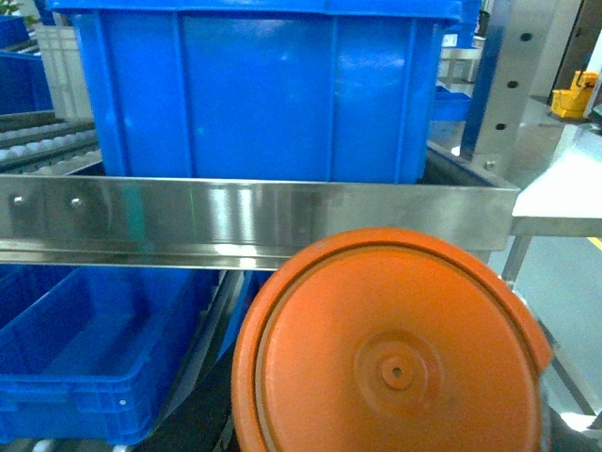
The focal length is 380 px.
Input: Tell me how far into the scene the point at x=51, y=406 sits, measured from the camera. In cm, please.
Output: 67.0
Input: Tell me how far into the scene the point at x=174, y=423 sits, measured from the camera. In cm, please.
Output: 6.4
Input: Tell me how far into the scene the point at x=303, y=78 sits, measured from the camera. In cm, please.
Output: 33.4
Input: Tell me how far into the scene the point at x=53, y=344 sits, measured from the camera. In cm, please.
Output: 90.6
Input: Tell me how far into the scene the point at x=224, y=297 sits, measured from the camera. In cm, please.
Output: 117.2
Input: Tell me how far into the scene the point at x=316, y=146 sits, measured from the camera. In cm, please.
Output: 35.8
